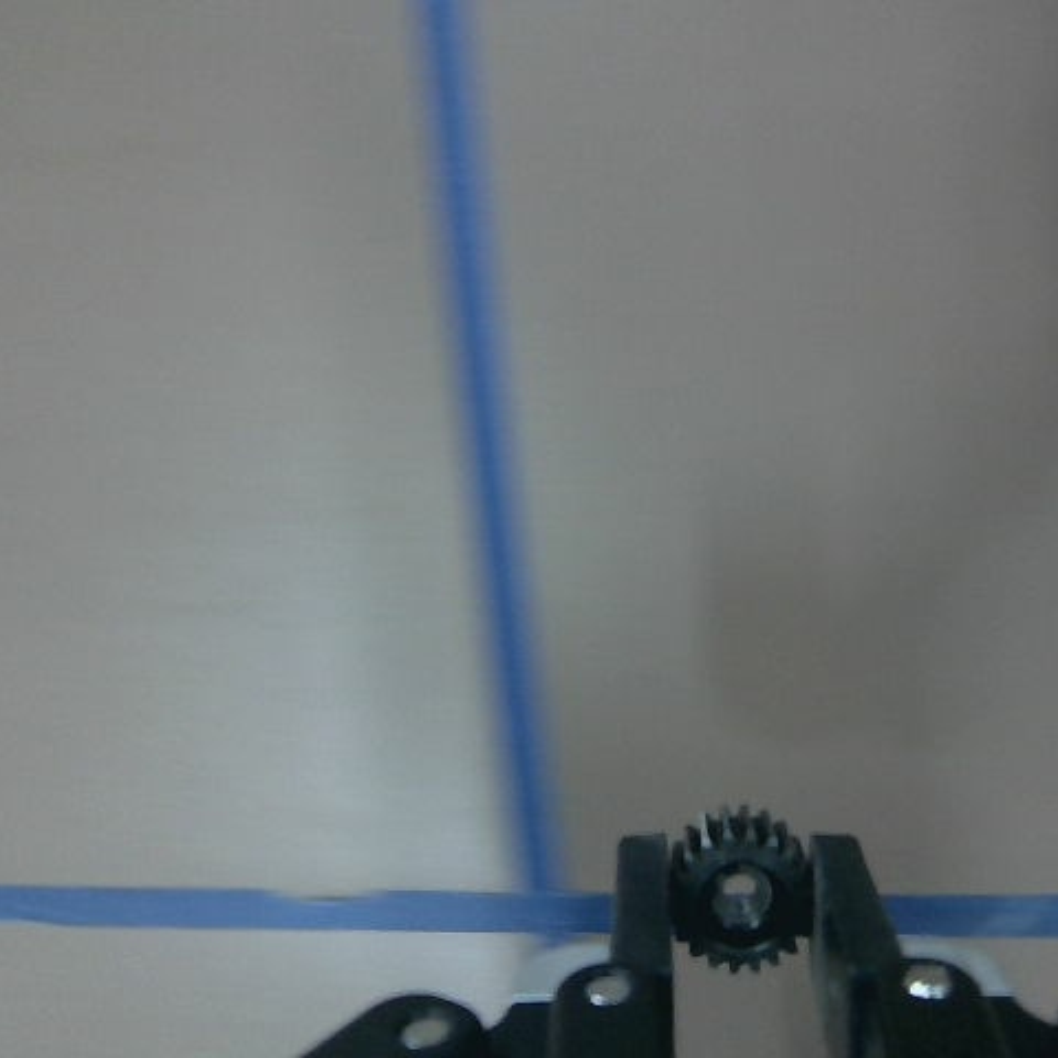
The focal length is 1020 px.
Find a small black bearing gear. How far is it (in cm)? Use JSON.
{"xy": [743, 891], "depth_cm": 14.4}
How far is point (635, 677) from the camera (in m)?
0.227
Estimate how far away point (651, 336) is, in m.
0.217
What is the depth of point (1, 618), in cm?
23.8
